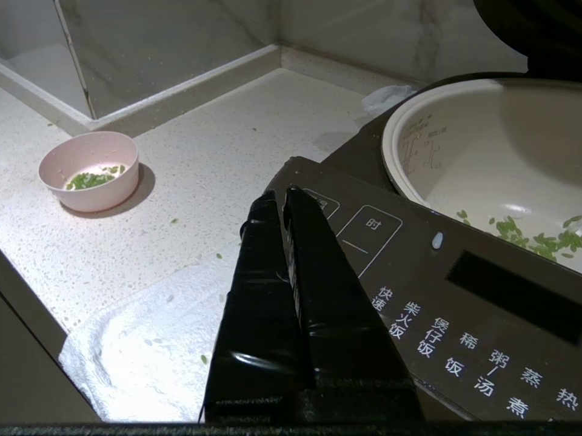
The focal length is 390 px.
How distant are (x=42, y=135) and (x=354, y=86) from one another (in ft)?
1.707

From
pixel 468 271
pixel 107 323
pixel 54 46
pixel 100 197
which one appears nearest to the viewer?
pixel 468 271

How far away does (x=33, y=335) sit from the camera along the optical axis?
624mm

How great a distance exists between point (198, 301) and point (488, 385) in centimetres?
27.7

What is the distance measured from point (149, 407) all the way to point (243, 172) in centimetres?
31.2

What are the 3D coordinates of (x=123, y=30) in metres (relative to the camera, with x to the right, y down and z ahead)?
(-0.225, -0.251, 0.502)

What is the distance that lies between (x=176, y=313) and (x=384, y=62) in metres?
0.531

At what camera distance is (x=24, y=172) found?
0.502 meters

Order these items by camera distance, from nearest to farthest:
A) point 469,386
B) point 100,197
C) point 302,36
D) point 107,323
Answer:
1. point 469,386
2. point 107,323
3. point 100,197
4. point 302,36

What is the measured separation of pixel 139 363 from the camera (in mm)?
311

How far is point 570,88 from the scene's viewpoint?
325mm

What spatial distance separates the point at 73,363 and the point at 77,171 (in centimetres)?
27.6

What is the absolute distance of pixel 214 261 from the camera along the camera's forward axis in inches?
15.53

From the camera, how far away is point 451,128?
340 mm

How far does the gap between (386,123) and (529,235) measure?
0.199 m

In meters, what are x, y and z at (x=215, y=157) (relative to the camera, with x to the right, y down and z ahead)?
(-0.107, -0.084, 0.540)

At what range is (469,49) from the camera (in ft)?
1.878

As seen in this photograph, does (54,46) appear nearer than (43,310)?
No

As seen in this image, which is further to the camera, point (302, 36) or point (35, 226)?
point (302, 36)

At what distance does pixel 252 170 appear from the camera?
51.9cm

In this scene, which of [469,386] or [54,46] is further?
[54,46]

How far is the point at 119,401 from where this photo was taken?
289 millimetres

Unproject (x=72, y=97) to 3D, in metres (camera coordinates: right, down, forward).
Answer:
(-0.311, -0.172, 0.526)
